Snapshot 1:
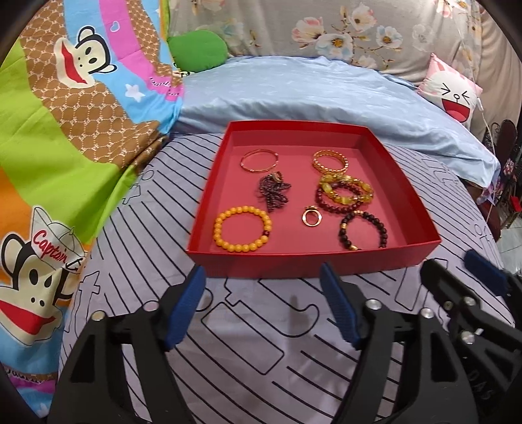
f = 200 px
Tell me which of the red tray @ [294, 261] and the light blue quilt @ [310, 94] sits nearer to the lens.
The red tray is in front.
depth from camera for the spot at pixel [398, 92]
Depth: 0.637 metres.
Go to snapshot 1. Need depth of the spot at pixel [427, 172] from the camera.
I'd say 0.285 metres.
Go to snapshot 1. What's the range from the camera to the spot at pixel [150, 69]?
Roughly 0.428 metres.
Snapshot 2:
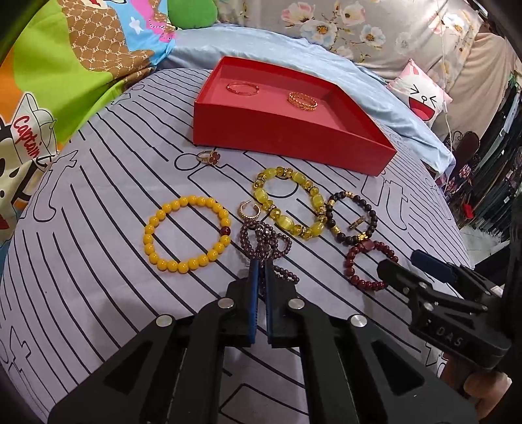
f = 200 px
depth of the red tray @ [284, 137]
Maybe 0.189 metres.
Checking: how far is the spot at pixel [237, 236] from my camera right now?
Close to 0.147 metres.
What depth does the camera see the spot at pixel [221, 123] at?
I'd say 0.172 metres.
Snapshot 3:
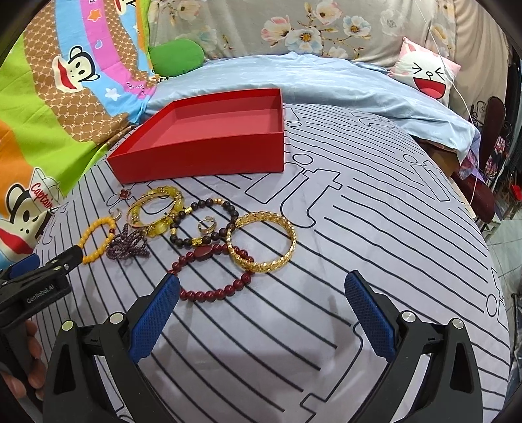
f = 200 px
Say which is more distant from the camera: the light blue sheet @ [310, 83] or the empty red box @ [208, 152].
It would be the light blue sheet.
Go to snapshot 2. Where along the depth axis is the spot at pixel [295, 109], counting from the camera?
The depth is 0.301 metres.
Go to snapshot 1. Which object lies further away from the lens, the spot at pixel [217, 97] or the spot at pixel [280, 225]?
That would be the spot at pixel [217, 97].
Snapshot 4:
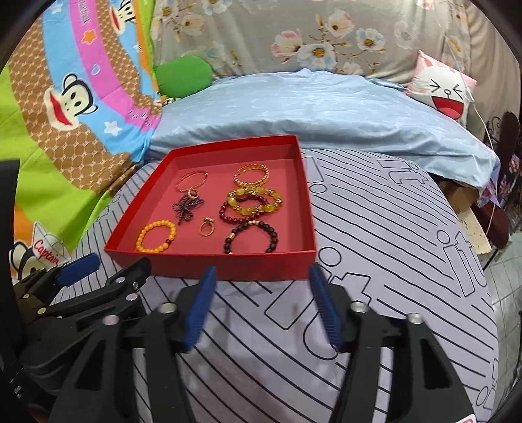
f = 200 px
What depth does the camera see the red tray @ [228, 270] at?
Its depth is about 0.184 metres.
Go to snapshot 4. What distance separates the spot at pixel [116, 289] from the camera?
0.085 metres from the camera.
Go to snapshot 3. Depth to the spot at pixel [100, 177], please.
Around 0.281 metres.
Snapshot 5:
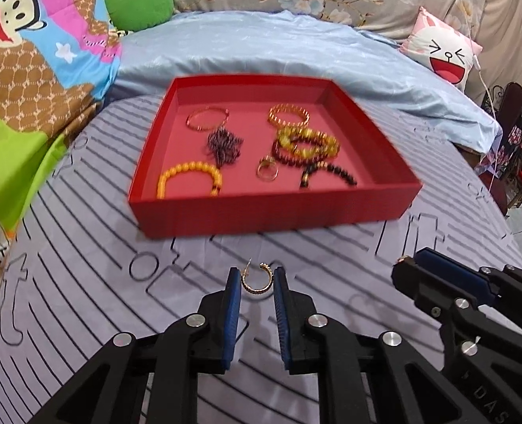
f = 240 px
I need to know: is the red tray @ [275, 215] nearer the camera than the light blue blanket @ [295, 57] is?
yep
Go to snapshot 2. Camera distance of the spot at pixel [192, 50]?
Estimated at 0.360 metres.
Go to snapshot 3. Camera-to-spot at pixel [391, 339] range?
Its depth is about 0.054 metres.
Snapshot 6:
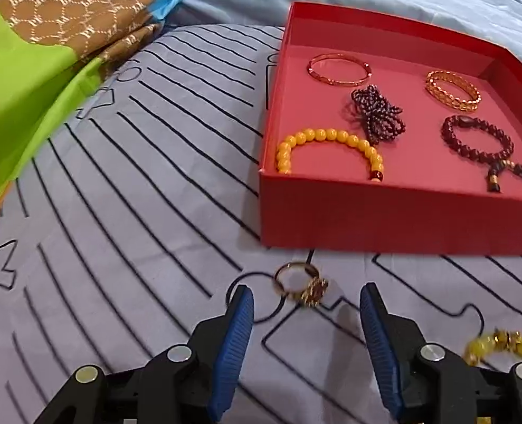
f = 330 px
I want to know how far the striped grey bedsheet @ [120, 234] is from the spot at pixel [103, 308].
approx 0.041 metres
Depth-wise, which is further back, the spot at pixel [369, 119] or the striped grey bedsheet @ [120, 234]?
The spot at pixel [369, 119] sits farther back.
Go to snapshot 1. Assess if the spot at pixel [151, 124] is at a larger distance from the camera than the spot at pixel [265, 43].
nope
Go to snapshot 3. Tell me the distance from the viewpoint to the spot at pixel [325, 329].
Roughly 0.116 metres from the viewpoint.
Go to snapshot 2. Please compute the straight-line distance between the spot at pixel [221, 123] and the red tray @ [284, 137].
~0.063 metres
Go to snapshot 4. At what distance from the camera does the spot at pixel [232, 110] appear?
Roughly 0.513 metres from the viewpoint.
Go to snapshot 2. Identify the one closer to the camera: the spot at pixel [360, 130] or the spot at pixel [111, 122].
The spot at pixel [111, 122] sits closer.
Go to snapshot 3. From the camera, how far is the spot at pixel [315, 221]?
The spot at pixel [315, 221] sits about 0.181 metres away.
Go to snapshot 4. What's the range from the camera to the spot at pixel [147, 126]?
I'd estimate 0.522 metres.
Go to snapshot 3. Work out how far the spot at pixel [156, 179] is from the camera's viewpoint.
About 0.247 metres from the camera.
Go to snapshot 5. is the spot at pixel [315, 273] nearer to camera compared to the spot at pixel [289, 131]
yep
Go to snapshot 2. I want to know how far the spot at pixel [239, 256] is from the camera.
The depth is 0.139 metres.
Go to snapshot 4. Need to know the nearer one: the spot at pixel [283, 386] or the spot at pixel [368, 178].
Going with the spot at pixel [283, 386].
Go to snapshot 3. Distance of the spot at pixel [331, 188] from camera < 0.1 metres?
nope
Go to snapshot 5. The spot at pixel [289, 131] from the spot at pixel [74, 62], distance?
I get 0.450 metres.
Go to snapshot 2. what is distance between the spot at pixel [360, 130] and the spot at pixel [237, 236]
Best guess: 0.264 metres.
